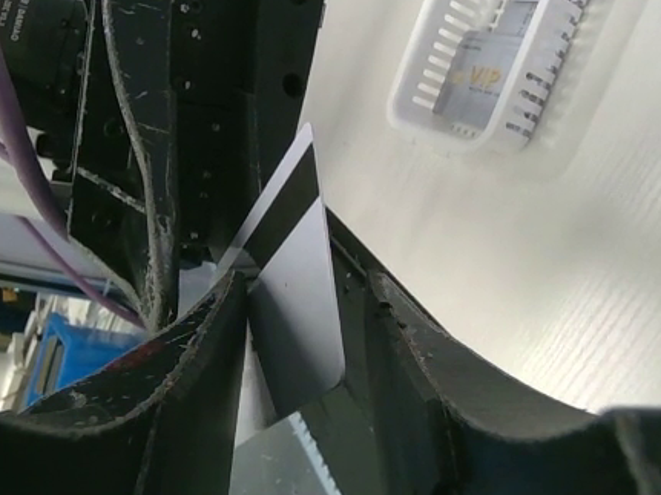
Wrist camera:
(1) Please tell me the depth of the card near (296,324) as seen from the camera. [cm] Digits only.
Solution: 12.1
